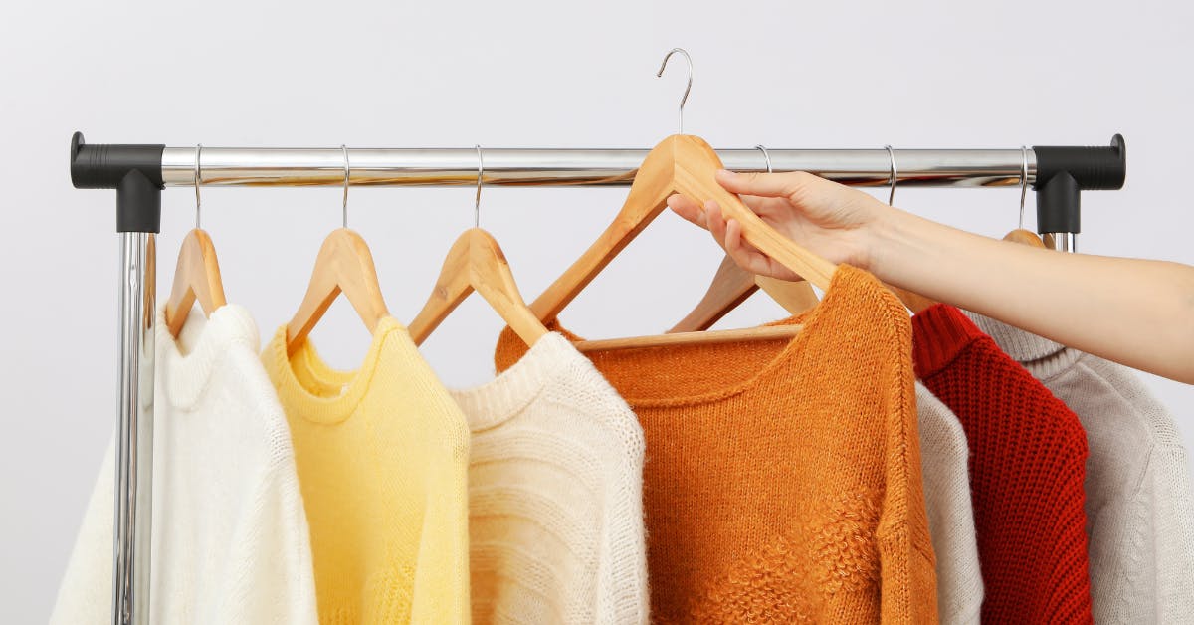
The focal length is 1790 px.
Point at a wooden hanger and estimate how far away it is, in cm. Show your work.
Location: (650, 200)
Endpoints: (530, 305), (829, 262)
Size in pixels = √((829 - 530)² + (305 - 262)²) = 302 px
Actual size ≈ 25.6 cm
Distance = focal length · actual size / size in pixels = 1790 · 25.6 / 302 = 151.7 cm
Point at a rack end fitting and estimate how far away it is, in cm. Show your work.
Location: (1074, 180)
Endpoints: (1037, 218), (1122, 136)
Size in pixels = √((1122 - 1037)² + (218 - 136)²) = 118 px
Actual size ≈ 11.3 cm
Distance = focal length · actual size / size in pixels = 1790 · 11.3 / 118 = 171.4 cm
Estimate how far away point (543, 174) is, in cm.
163.7
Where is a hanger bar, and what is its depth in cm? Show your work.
Location: (573, 164)
Endpoints: (161, 170), (1033, 164)
Size in pixels = √((1033 - 161)² + (170 - 164)²) = 872 px
Actual size ≈ 79.5 cm
Distance = focal length · actual size / size in pixels = 1790 · 79.5 / 872 = 163.2 cm
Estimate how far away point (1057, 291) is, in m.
1.444
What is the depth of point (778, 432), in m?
1.386
